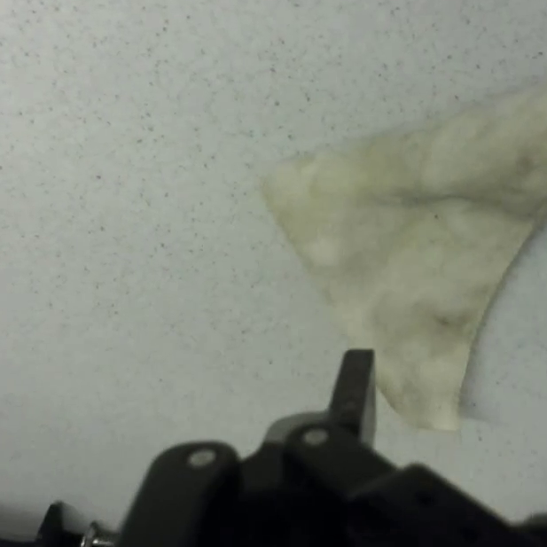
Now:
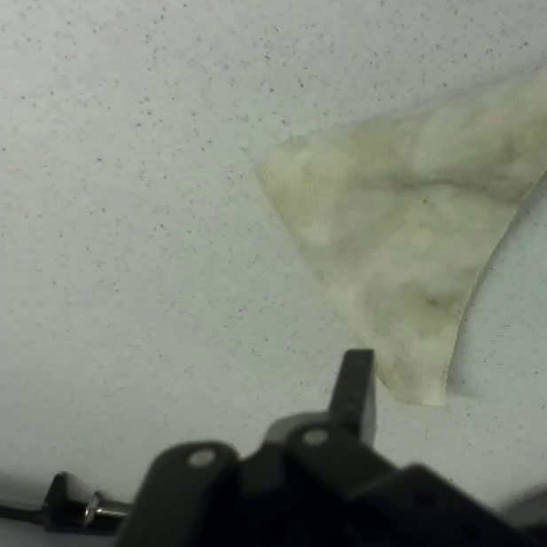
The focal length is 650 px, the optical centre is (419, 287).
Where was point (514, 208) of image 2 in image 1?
[530, 223]
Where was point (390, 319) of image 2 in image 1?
[399, 340]
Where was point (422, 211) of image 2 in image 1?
[433, 227]
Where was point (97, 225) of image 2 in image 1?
[96, 245]
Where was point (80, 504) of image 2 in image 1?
[75, 536]
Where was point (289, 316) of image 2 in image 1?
[294, 337]
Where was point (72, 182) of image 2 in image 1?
[70, 200]
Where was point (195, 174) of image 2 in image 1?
[198, 191]
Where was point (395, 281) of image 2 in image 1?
[405, 300]
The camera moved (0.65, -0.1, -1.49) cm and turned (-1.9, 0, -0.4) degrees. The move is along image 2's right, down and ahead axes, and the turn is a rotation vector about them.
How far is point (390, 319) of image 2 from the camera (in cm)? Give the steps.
Match in image 1: (399, 340)
Lens distortion: small
With the camera's turn undone = (399, 340) rotated by (1.9, 0, 0.4) degrees = (399, 318)
Shift in x = 399 − 390 = 9 px, too small to triangulate
Depth by eye ≈ 43.1 cm
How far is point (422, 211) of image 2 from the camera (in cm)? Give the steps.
Match in image 1: (433, 227)
Lens distortion: small
With the camera's turn undone = (433, 227) rotated by (1.9, 0, 0.4) degrees = (434, 205)
Shift in x = 434 − 422 = 12 px
Pixels from centre = 434 − 419 = 15 px
Depth = (focal length × move right − pixels from centre × move ahead) / shift = (650 × 0.65 − 15 × (-1.49)) / 12 = (422.5 − (-22.35)) / 12 = 444.85 / 12 = 37.1 cm
